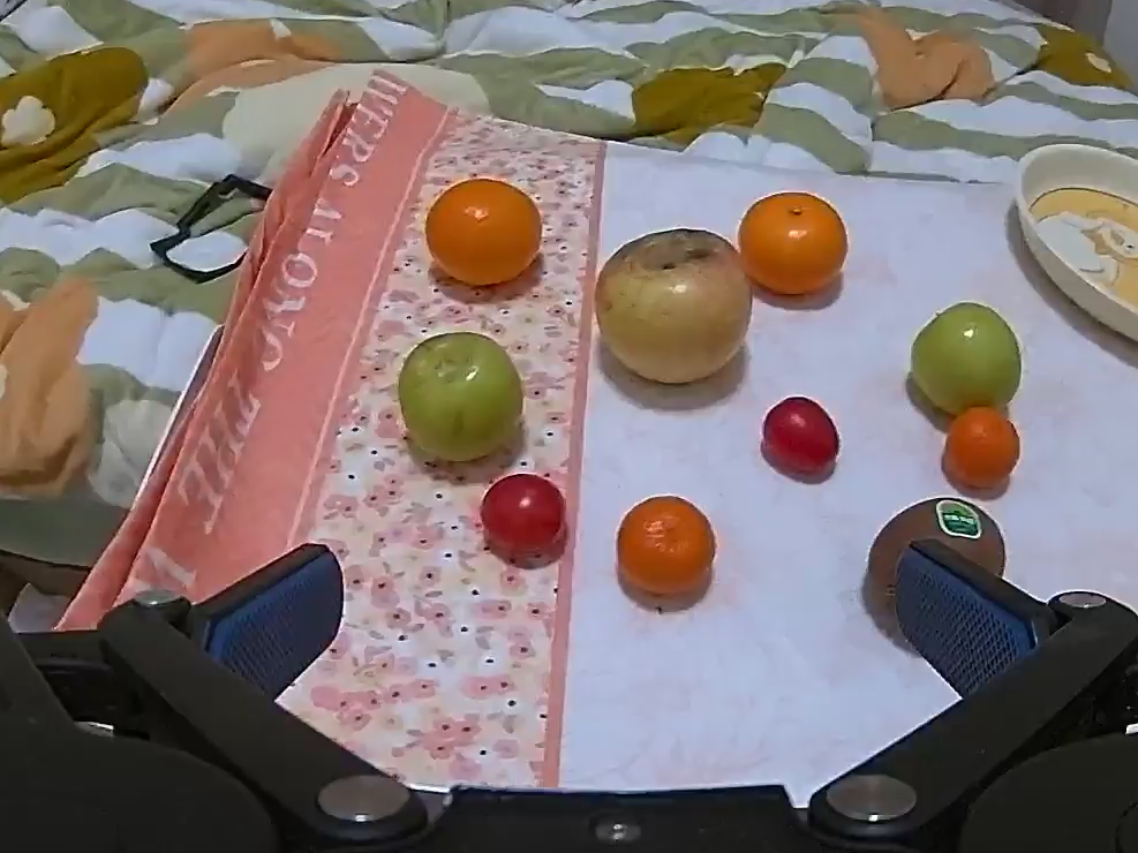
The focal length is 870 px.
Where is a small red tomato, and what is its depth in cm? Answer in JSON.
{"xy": [800, 433], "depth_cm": 36.6}
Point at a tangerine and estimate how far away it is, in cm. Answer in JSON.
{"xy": [480, 225], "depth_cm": 42.3}
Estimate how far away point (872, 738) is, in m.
0.291
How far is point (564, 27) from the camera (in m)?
0.995
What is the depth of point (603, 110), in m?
0.899
